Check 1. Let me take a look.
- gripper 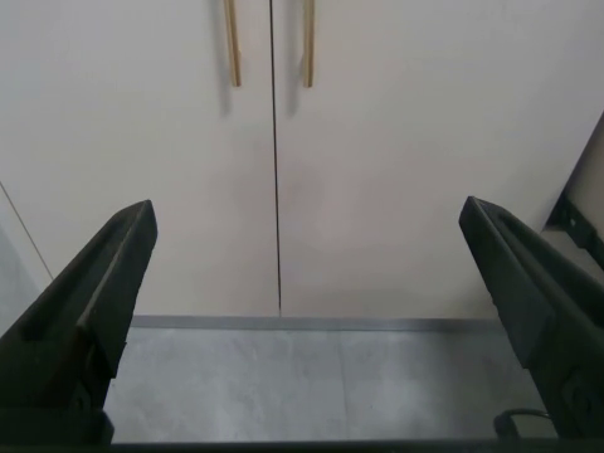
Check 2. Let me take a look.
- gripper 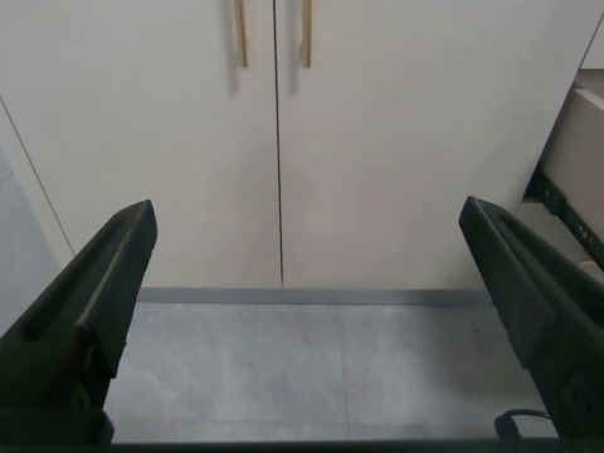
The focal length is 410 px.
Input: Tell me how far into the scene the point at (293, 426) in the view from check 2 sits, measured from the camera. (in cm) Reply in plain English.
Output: Looks like 77.1 centimeters.
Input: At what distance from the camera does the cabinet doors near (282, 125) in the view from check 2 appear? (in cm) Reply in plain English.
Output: About 62.6 centimeters.
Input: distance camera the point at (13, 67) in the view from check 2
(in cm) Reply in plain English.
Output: 55.0 centimeters, roughly.
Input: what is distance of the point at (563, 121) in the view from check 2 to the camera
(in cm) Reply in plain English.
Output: It's 64.2 centimeters away.
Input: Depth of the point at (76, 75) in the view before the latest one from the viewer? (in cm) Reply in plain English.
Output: Close to 48.1 centimeters.
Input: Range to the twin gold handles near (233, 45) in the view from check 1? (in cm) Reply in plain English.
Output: That's 43.8 centimeters.
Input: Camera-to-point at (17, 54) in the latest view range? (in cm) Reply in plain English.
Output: It's 54.1 centimeters away.
